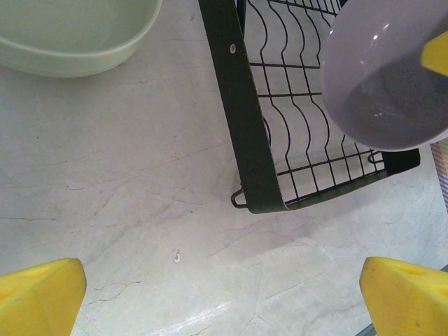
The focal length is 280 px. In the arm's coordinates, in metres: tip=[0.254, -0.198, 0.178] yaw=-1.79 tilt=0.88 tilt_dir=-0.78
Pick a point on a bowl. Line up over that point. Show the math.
Bowl: pixel (50, 38)
Spot straight below the gripper: (115, 254)
Error right in the image ≈ -0.068 m
Error up in the image ≈ 0.172 m
Image right, in the arm's axes = (cos(yaw), sin(yaw)) = (cos(-1.79), sin(-1.79)) = (-0.217, -0.976)
Image up, in the arm's axes = (-sin(yaw), cos(yaw)) = (0.976, -0.217)
Move = error right * image right + error up * image up = -0.068 * (-0.217, -0.976) + 0.172 * (0.976, -0.217) = (0.183, 0.029) m
Goal = tip + move = (0.254, -0.198) + (0.183, 0.029) = (0.437, -0.169) m
Distance to move = sqrt(0.183^2 + 0.029^2) = 0.185 m
Lined up already (within 0.02 m)? 0.185 >= 0.02, so no
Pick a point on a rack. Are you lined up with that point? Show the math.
Rack: pixel (297, 162)
Spot straight below the gripper: (115, 254)
Error right in the image ≈ 0.214 m
Error up in the image ≈ 0.106 m
Image right, in the arm's axes = (cos(yaw), sin(yaw)) = (cos(-1.79), sin(-1.79)) = (-0.217, -0.976)
Image up, in the arm's axes = (-sin(yaw), cos(yaw)) = (0.976, -0.217)
Move = error right * image right + error up * image up = 0.214 * (-0.217, -0.976) + 0.106 * (0.976, -0.217) = (0.057, -0.232) m
Goal = tip + move = (0.254, -0.198) + (0.057, -0.232) = (0.311, -0.430) m
Distance to move = sqrt(0.057^2 + (-0.232)^2) = 0.239 m
Lined up (within 0.02 m)? 0.239 >= 0.02, so no
